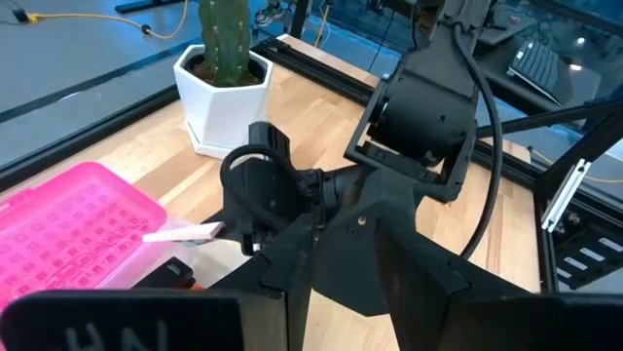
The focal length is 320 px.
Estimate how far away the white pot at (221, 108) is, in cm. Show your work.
Physical size: about 12.4 cm
Edge pixels: (181, 98), (266, 107)
Size in pixels = sqrt((266 - 181)^2 + (107 - 98)^2) = 85 px
Depth = focal length * physical size / size in pixels = 320 * 12.4 / 85 = 46.7 cm
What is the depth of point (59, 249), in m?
0.34
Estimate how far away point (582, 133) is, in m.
0.61
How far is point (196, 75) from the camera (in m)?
0.45
